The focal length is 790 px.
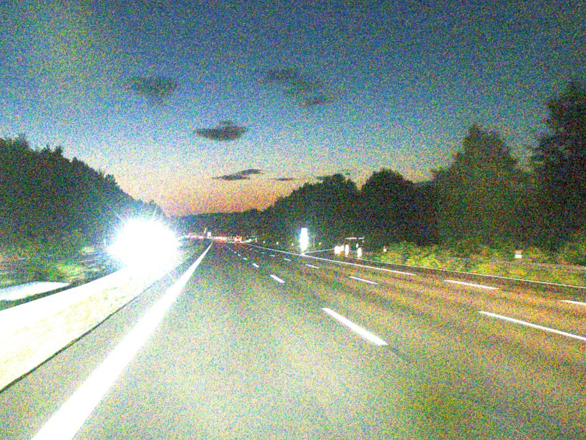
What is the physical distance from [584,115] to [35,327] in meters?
38.4

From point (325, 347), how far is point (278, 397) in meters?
4.02

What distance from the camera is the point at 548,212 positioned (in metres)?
44.4

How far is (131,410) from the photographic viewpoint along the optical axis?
7.15m

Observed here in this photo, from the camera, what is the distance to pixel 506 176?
205 feet

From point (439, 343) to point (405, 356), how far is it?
1.37 m

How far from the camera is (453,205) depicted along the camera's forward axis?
62504 mm

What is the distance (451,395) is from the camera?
27.4ft

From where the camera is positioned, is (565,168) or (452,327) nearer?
(452,327)

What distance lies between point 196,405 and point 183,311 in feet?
34.0

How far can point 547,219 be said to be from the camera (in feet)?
151

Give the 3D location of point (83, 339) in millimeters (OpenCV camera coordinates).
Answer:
(-3501, 1912, 12919)

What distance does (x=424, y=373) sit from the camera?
9.69 m

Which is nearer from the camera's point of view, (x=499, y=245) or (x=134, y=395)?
(x=134, y=395)

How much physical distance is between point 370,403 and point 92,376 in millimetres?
3204

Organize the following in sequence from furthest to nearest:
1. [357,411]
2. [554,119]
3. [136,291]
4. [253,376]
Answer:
[554,119] → [136,291] → [253,376] → [357,411]

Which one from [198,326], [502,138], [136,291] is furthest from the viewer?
[502,138]

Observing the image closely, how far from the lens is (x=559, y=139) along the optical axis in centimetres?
4543

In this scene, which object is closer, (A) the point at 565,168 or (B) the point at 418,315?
(B) the point at 418,315

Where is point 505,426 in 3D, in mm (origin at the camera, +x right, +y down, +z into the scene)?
(1846, 1710, 6952)

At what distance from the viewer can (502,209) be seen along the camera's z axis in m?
59.1

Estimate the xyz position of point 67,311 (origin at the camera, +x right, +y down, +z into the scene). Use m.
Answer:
(-4.02, 1.56, 13.76)

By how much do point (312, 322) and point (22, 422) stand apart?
9402 millimetres
